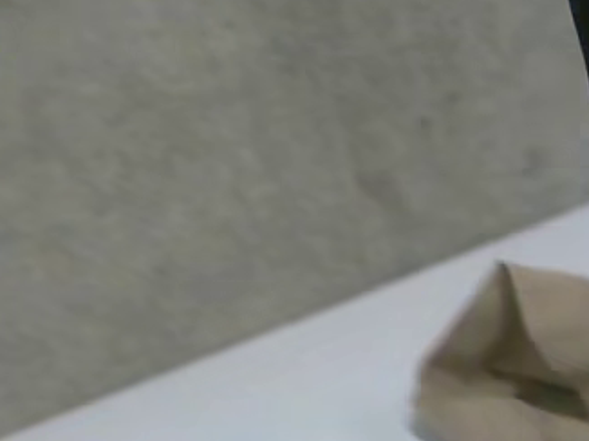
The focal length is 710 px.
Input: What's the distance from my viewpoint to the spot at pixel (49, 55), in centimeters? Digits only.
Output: 64.2
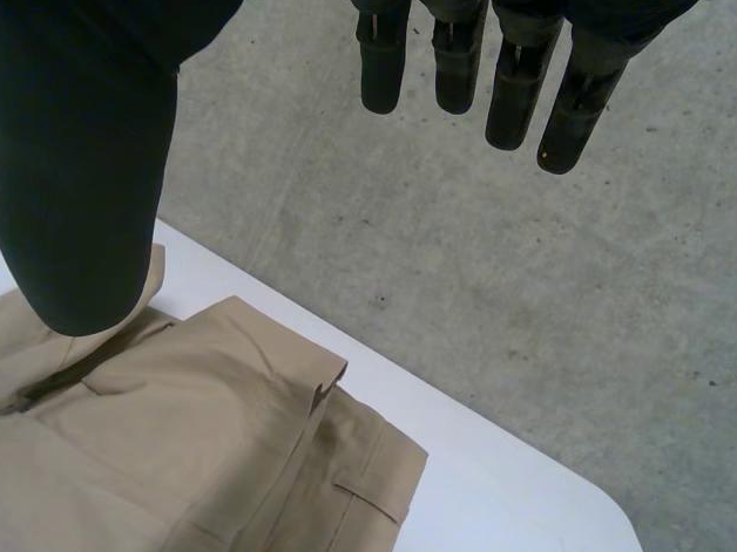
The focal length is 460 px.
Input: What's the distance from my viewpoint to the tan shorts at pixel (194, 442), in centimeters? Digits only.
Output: 28.9
